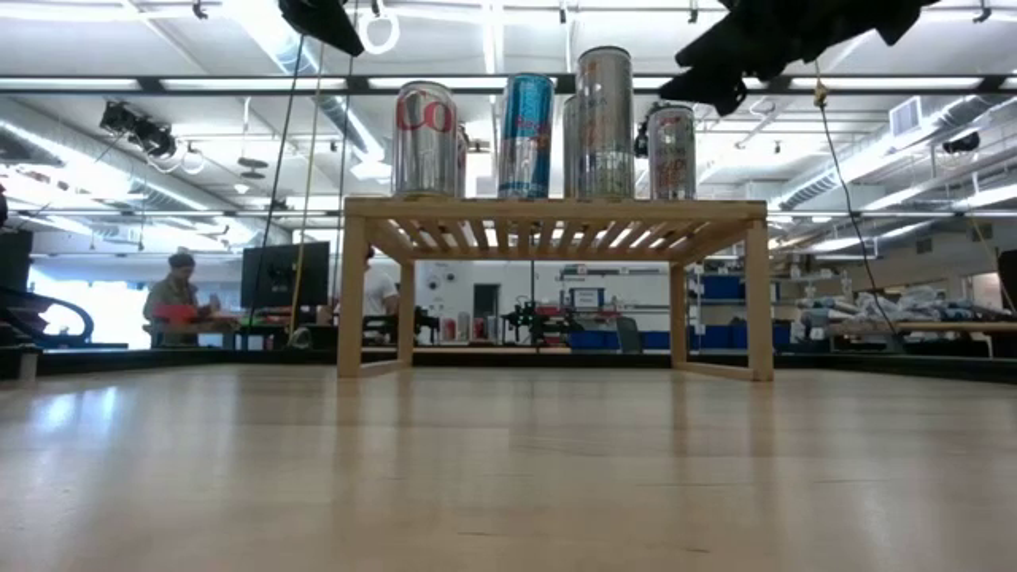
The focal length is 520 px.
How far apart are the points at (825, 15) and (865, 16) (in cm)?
10.5
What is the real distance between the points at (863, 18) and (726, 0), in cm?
11.4
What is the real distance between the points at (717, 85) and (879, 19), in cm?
13.8
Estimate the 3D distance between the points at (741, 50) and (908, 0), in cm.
16.6
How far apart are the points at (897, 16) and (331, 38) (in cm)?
48.1
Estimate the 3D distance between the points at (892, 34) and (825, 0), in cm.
15.6
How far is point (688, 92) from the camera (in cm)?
48.3
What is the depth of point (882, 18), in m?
0.451
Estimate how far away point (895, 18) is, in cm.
45.2
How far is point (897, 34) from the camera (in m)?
0.457
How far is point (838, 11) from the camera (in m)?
0.434
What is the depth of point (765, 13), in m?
0.403
